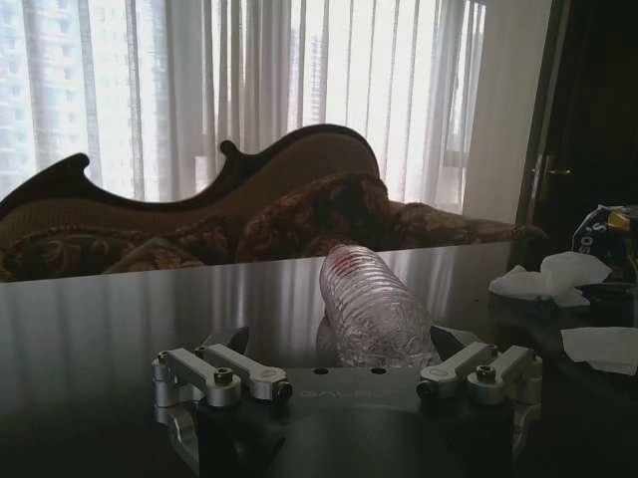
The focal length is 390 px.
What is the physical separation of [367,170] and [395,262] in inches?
56.27

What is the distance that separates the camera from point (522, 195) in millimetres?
2150

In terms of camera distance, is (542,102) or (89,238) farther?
(542,102)

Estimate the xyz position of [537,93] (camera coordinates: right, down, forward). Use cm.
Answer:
(114.1, -78.7, 202.9)

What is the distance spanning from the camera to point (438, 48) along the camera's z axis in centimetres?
276.5

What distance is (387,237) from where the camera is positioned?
1715 millimetres

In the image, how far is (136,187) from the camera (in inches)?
79.86

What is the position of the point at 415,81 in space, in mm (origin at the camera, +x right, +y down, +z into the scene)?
(669, -1135, 2725)

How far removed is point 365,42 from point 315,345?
2603 millimetres

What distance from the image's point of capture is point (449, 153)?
9.961 ft

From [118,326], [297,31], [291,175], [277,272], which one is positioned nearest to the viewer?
[118,326]

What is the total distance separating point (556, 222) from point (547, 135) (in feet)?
1.584

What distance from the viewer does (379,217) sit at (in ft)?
5.569

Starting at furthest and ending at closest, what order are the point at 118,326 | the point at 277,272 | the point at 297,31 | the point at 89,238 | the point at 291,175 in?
the point at 297,31, the point at 291,175, the point at 89,238, the point at 277,272, the point at 118,326

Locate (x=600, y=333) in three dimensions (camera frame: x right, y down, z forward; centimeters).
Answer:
(22.1, 7.0, 30.5)

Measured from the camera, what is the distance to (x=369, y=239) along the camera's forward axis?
167.3cm

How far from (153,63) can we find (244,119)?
20.90 inches

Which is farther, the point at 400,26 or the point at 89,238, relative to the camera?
the point at 400,26

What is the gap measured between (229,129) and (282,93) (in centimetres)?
39.5

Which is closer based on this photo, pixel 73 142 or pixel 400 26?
pixel 73 142

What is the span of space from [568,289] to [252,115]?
6.902 feet

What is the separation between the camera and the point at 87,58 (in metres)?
1.810

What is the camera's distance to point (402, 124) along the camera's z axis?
2749mm
